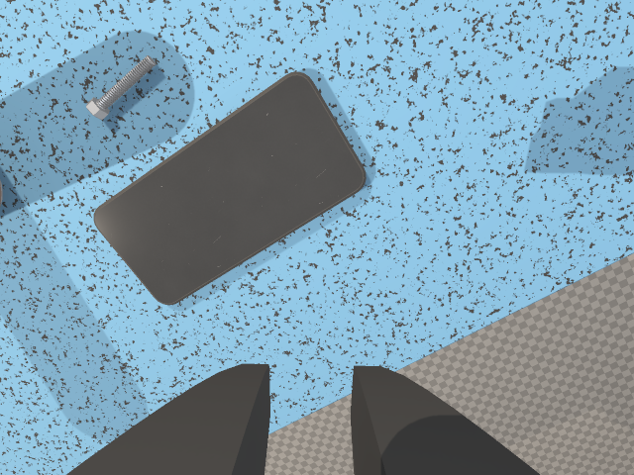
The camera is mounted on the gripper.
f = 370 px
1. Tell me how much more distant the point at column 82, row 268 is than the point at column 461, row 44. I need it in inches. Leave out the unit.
1.6
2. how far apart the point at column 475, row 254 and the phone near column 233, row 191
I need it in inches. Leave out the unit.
5.8
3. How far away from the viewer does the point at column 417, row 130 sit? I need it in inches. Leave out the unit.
7.9
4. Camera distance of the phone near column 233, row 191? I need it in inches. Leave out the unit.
8.1
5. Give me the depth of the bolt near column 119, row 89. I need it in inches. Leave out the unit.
7.6
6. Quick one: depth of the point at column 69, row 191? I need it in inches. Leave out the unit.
8.4
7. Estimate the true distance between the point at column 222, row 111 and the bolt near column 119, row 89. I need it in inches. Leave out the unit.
2.1
